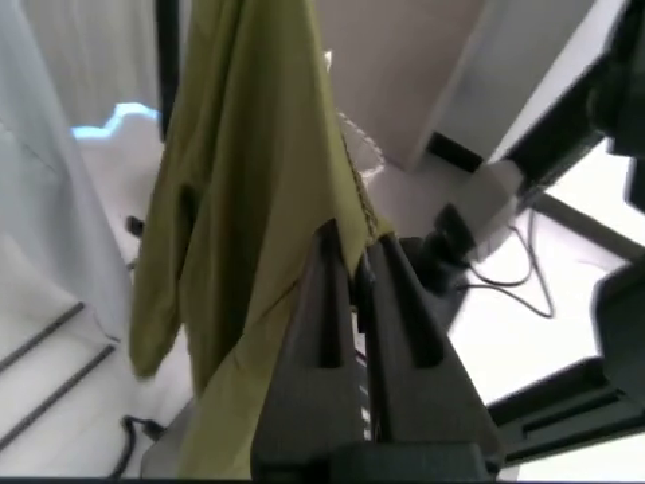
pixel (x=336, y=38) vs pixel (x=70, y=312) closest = Pixel (x=70, y=312)
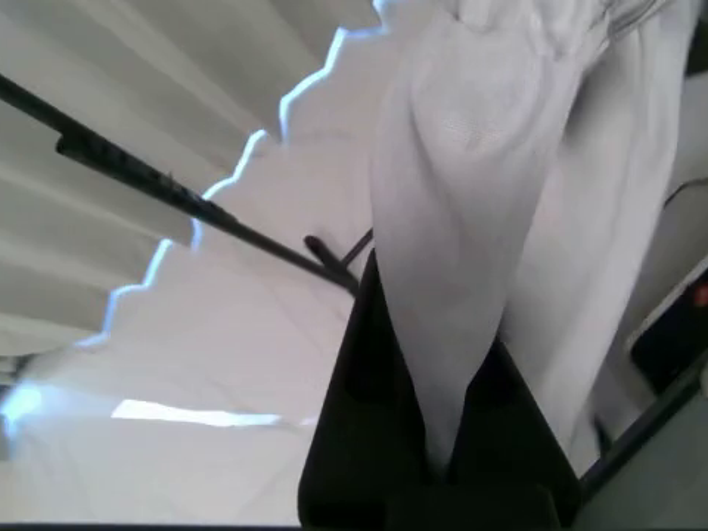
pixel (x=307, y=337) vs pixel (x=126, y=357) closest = Pixel (x=307, y=337)
